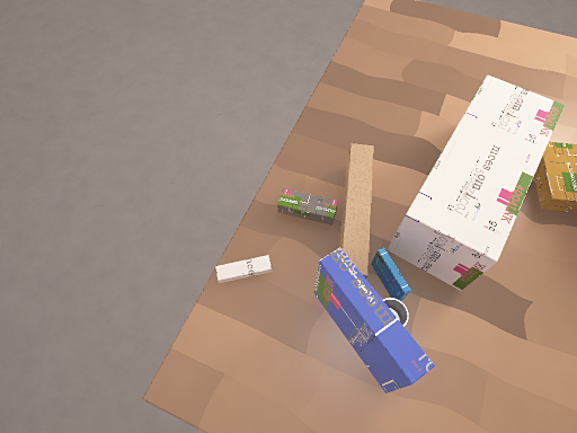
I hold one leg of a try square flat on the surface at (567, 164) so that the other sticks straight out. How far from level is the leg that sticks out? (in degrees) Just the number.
90
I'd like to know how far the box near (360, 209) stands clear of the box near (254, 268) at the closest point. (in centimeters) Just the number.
7
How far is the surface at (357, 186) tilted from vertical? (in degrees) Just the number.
90
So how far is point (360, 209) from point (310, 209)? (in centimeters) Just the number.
6
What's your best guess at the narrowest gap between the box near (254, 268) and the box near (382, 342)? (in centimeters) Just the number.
5
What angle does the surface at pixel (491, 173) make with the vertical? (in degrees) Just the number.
90
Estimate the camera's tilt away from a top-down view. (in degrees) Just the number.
29
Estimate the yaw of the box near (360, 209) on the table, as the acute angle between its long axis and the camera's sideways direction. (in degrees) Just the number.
82
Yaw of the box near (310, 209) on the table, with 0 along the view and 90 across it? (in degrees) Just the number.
74
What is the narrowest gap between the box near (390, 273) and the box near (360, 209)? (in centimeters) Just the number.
1
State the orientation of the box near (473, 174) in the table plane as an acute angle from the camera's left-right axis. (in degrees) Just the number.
57
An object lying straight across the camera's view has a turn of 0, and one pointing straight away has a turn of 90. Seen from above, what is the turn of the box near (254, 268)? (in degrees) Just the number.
13
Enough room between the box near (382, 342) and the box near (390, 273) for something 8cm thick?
No
